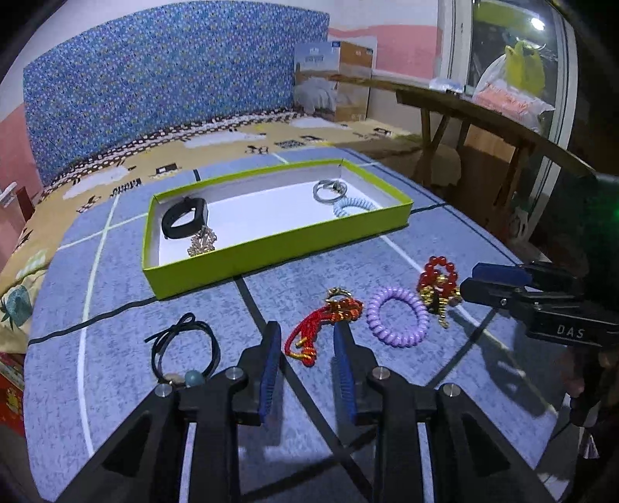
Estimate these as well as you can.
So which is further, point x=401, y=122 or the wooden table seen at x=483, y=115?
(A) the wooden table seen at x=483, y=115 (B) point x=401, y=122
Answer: (B)
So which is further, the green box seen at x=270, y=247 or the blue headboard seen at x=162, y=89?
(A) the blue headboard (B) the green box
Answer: (A)
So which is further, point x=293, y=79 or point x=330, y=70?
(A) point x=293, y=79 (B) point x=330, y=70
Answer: (A)
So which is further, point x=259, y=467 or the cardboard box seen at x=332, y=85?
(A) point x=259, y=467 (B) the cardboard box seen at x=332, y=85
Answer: (B)
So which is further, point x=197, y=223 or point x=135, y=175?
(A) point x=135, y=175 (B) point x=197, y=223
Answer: (A)
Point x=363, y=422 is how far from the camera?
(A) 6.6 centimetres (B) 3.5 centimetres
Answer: (A)
